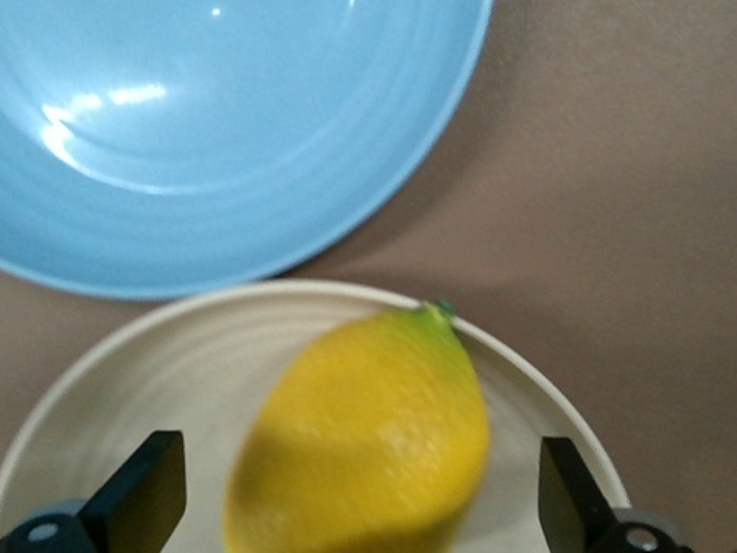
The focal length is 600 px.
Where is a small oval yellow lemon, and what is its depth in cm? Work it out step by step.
Pixel: (361, 473)
Endpoints: (238, 455), (487, 455)
Apparent size = 487 - 238 = 249 px
Physical size ≈ 6.0 cm
Distance from the camera = focal length * physical size / apparent size = 600 * 6.0 / 249 = 14.5 cm
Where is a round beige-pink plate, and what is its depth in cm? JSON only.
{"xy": [196, 372], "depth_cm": 17.8}
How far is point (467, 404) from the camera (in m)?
0.141
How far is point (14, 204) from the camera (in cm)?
17.2
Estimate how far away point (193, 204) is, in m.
0.176
